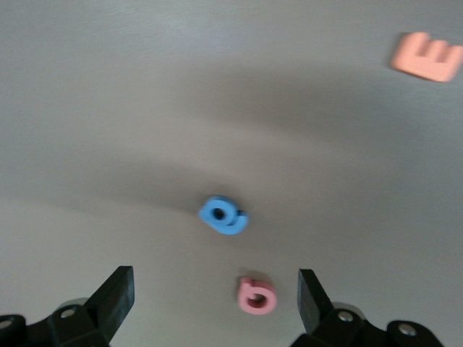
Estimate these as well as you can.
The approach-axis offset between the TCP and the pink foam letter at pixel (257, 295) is 7.7 cm.
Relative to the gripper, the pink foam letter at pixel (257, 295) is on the right.
